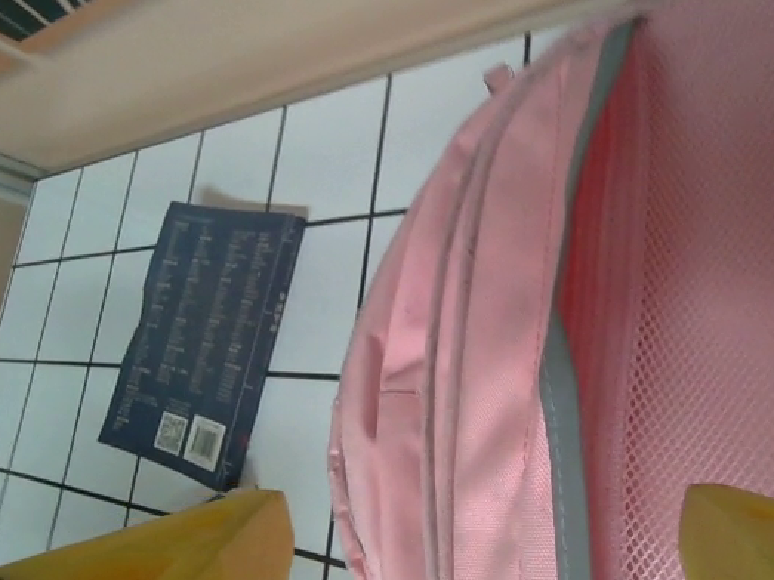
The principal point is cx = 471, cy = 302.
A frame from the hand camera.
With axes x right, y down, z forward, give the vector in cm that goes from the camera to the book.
[-19.5, 6.2, 39.8]
